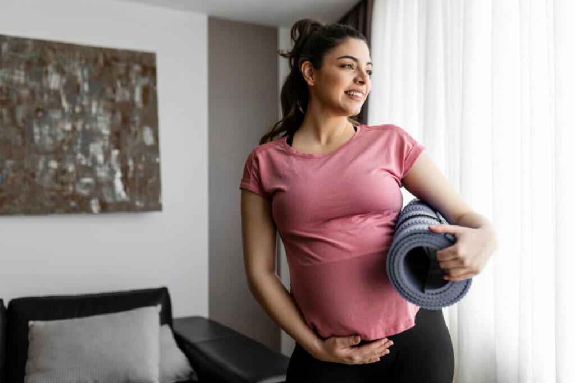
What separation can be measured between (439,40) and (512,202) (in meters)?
0.81

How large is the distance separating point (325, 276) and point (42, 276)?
221 cm

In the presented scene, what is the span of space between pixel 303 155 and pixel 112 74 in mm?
2099

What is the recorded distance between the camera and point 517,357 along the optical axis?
1666mm

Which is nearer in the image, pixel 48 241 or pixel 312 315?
pixel 312 315

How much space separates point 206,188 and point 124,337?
3.69 feet

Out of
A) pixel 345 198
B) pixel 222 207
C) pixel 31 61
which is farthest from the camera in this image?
pixel 222 207

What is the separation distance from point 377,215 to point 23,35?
2443 mm

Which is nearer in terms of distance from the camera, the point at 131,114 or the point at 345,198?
the point at 345,198

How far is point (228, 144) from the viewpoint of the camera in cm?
325

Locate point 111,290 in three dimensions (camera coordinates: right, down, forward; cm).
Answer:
(-101, 57, 289)

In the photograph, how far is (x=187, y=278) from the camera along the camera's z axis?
3.12 meters

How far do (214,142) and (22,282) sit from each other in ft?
4.38

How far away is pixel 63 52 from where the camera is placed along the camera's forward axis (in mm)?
2738

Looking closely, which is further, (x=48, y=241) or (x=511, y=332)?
(x=48, y=241)

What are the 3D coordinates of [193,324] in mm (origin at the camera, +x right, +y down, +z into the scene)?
(-519, 734, 2797)

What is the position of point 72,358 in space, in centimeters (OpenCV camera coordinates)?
(-93, 72, 219)

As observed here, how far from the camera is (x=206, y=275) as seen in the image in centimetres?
318

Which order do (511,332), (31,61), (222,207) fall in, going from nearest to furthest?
(511,332), (31,61), (222,207)

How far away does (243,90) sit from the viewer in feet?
10.8

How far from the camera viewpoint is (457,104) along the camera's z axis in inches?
77.8

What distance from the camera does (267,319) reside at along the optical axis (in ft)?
11.1

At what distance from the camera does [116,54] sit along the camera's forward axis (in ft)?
9.41
